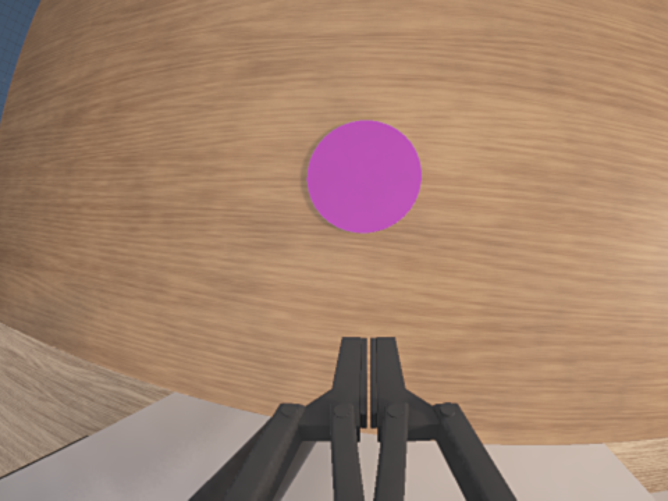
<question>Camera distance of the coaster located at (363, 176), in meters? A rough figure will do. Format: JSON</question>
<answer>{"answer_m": 0.29}</answer>
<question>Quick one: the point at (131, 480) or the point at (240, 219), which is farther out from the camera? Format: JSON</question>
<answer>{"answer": "point at (131, 480)"}</answer>
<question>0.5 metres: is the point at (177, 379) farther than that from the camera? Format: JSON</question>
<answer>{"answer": false}</answer>
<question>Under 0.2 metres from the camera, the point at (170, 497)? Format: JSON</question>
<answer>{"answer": false}</answer>
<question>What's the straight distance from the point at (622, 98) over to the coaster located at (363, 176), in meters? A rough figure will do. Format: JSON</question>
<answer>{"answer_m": 0.24}</answer>
